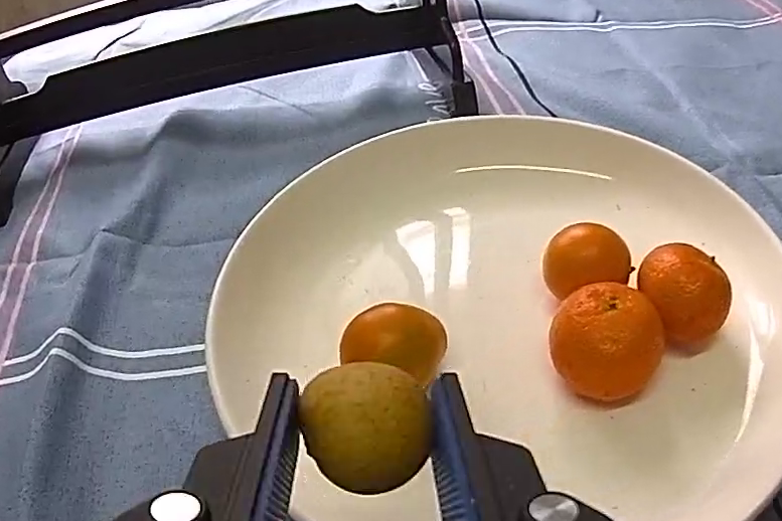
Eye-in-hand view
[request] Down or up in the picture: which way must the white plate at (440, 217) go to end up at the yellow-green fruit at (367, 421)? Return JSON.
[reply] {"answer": "down"}
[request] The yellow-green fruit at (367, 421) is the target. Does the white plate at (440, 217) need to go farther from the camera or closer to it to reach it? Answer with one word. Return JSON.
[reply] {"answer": "closer"}
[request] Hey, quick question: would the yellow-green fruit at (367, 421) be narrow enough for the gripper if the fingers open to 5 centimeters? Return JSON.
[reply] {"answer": true}
